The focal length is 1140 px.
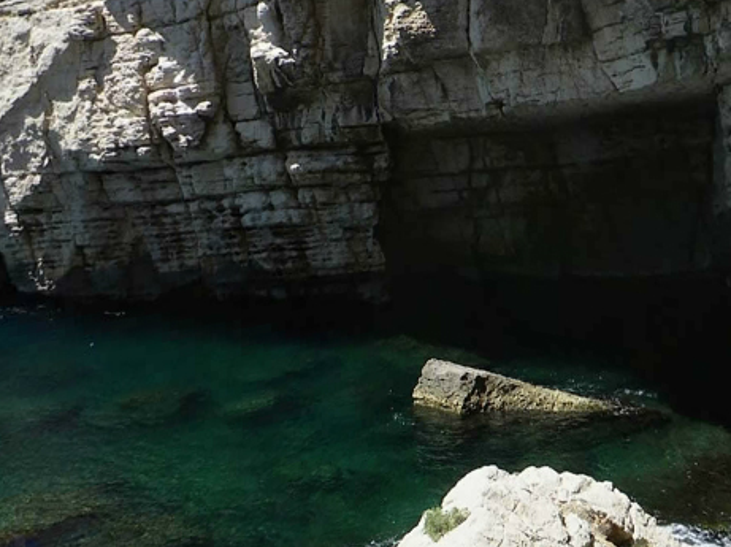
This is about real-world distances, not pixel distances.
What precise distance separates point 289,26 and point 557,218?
10157 millimetres

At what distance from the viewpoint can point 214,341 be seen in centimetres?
3324

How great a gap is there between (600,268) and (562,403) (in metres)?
9.40

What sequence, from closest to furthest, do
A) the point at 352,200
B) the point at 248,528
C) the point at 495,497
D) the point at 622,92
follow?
1. the point at 495,497
2. the point at 248,528
3. the point at 622,92
4. the point at 352,200

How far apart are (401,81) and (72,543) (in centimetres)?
1552

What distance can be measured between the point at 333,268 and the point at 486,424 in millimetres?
9845

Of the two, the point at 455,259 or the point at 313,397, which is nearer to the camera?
the point at 313,397

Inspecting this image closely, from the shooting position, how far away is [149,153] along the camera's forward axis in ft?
112

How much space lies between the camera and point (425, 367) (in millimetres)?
27982

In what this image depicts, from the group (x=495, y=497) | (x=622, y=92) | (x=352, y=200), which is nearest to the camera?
(x=495, y=497)

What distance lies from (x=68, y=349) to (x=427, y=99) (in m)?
12.7

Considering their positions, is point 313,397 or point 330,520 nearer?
point 330,520

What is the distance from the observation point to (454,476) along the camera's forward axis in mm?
23277

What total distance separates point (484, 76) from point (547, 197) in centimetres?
577

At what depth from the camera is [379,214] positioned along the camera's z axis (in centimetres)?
3404

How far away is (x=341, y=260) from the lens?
34.1 m

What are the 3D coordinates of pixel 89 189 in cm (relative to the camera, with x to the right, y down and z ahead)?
(-888, -271, 3603)

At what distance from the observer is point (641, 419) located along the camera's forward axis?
25.5 meters

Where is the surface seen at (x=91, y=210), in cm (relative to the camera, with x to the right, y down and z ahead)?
(-893, -207, 3647)

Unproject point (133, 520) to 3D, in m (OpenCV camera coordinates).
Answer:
(-4.52, 4.78, 22.30)

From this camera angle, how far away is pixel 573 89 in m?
28.7

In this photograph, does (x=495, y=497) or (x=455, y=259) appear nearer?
(x=495, y=497)

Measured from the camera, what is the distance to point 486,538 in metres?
14.5
